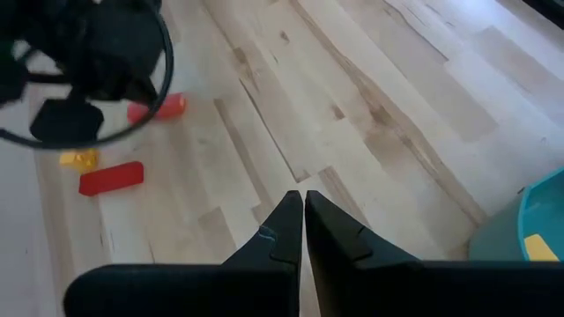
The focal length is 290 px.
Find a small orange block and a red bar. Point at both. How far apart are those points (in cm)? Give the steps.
Small orange block: pixel (81, 159), depth: about 34.7 cm
Red bar: pixel (112, 179), depth: about 34.1 cm
Gap across the image: about 4.7 cm
Depth gap = 34.7 - 34.1 = 0.6 cm
Distance = sqrt(gap across the image^2 + depth gap^2) = sqrt(4.7^2 + 0.6^2) = 4.7 cm
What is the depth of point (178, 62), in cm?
41.3
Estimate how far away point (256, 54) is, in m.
0.395
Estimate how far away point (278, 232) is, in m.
0.072
